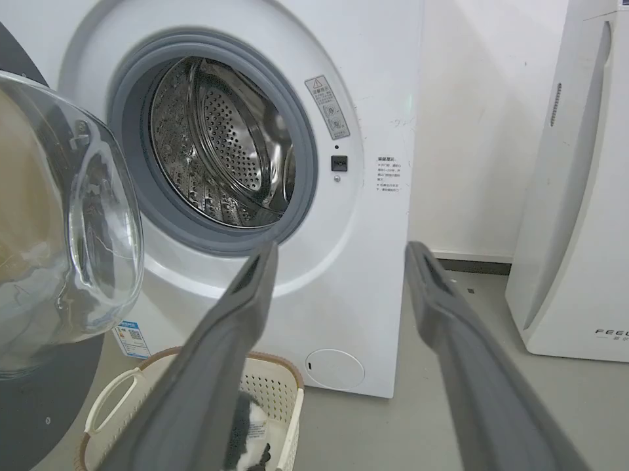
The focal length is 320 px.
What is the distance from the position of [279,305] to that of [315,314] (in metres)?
0.06

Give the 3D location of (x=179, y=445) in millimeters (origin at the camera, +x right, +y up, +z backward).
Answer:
(-23, -36, -56)

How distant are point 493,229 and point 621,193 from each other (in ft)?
1.46

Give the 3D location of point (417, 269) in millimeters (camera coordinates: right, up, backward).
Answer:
(31, -10, -96)

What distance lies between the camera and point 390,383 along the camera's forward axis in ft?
1.94

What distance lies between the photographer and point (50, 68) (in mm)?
470

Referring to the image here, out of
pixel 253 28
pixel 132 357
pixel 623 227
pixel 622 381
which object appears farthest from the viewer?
pixel 132 357

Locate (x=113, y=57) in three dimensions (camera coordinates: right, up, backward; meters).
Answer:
(-0.282, 0.251, -0.457)

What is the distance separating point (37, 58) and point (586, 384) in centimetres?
112.7

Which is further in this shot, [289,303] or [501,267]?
[501,267]

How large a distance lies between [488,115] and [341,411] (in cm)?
77.5

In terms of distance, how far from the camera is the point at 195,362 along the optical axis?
0.07 metres

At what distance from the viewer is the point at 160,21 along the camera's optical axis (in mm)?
417

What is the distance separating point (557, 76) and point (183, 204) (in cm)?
74.3

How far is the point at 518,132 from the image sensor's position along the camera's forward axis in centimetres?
78.0

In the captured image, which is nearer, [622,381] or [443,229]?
[622,381]

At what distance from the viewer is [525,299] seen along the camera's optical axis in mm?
704

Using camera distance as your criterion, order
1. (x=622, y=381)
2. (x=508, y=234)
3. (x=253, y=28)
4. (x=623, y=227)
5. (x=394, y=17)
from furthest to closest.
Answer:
(x=508, y=234)
(x=622, y=381)
(x=623, y=227)
(x=253, y=28)
(x=394, y=17)

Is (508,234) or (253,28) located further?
(508,234)

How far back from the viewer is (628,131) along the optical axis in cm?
43.0

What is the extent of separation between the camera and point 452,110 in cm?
80.2

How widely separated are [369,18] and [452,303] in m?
0.36

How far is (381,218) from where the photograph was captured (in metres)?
0.44
